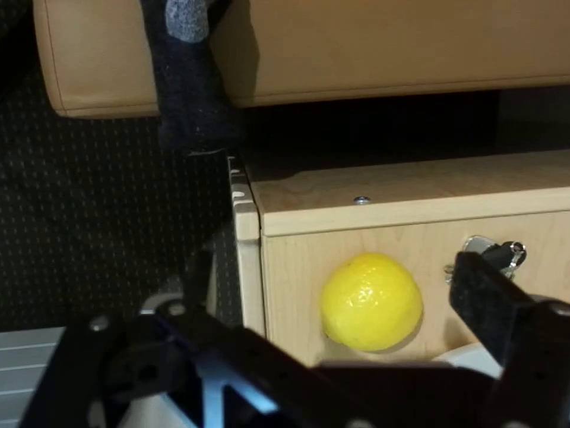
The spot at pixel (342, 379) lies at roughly 9.2cm from the camera.
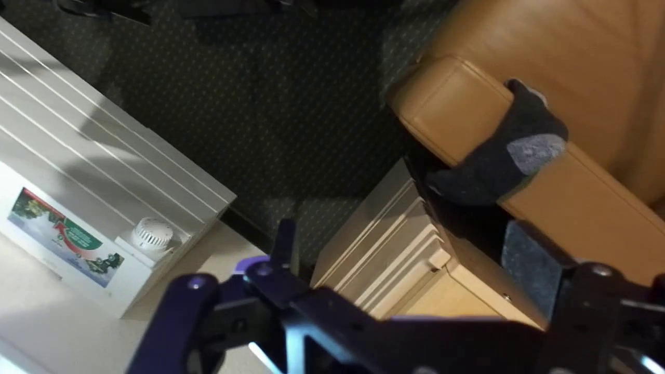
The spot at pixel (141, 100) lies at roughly 126.0cm from the camera.
